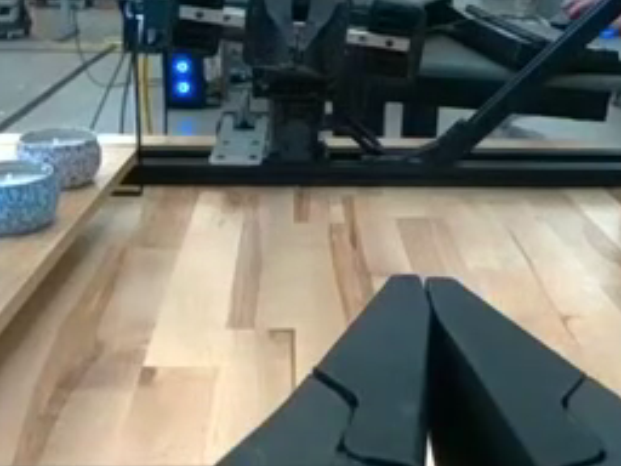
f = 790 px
Question: Say the depth of the spot at pixel (282, 430). [cm] Digits only.
Answer: 7

Question: Length of the straight line joining the spot at pixel (600, 117) and the spot at pixel (282, 430)? [cm] Digits only.
Answer: 75

Question: Does the spot at pixel (238, 299) lie farther from the camera than the spot at pixel (600, 117)? True or false?
Answer: false

Question: Which is closer to where the photo was taken from, the spot at pixel (134, 178) or the spot at pixel (117, 239)?
Answer: spot at pixel (117, 239)

